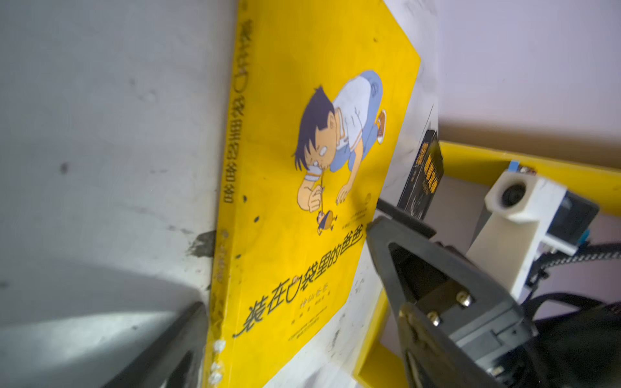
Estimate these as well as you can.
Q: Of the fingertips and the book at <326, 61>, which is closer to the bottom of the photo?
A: the fingertips
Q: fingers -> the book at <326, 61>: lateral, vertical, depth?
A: 1.1 centimetres to the right / 9.2 centimetres up / 5.2 centimetres forward
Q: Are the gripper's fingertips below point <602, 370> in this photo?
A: no
